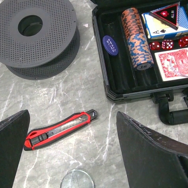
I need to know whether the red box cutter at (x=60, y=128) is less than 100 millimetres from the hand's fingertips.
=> No
